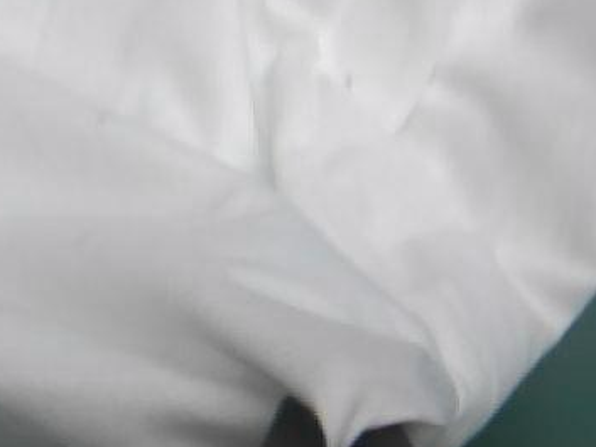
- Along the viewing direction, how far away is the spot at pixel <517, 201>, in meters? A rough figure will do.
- Roughly 0.24 m.
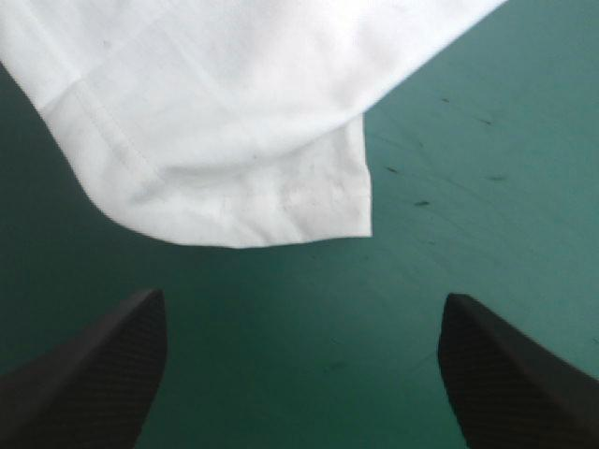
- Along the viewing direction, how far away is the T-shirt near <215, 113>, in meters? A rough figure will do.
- Roughly 0.17 m.
